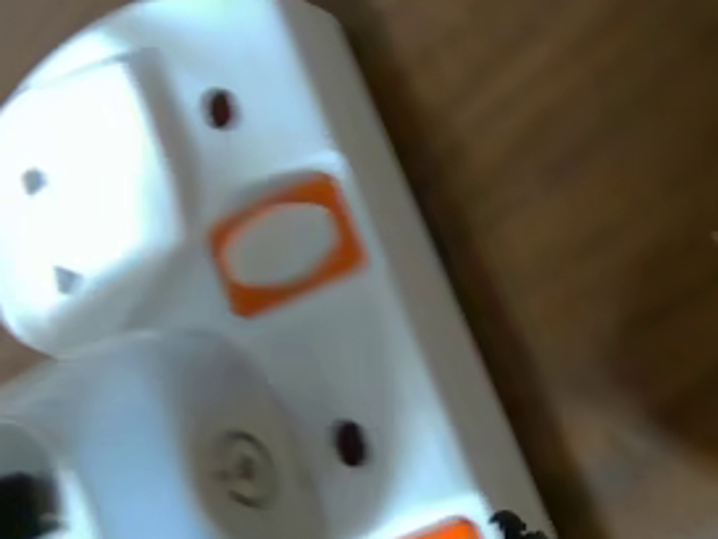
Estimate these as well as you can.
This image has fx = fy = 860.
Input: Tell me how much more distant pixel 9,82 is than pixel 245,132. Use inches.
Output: 2.7
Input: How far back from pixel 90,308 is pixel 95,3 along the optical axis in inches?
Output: 1.6
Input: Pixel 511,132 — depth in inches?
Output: 5.2
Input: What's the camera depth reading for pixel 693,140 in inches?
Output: 4.6
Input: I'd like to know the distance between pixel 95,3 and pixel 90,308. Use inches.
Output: 2.9
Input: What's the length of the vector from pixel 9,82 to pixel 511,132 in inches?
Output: 4.9
